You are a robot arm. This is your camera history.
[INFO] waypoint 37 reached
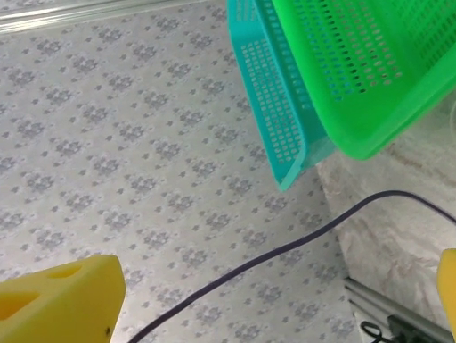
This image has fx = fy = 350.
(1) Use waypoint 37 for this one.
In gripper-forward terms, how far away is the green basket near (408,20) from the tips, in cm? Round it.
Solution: 26 cm.
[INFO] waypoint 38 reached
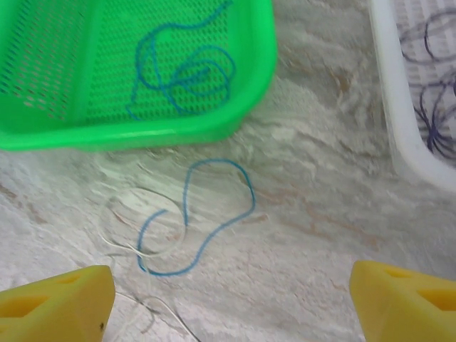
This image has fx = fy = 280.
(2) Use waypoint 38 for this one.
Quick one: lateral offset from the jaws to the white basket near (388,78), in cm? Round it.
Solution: Right 10 cm.
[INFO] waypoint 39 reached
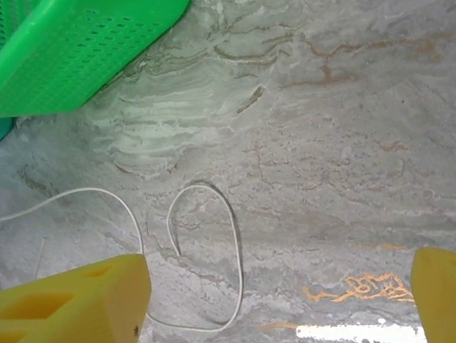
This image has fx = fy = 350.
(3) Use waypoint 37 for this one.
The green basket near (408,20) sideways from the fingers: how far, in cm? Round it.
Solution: Right 12 cm.
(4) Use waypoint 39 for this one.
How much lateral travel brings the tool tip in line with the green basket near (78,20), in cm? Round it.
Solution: Left 11 cm.
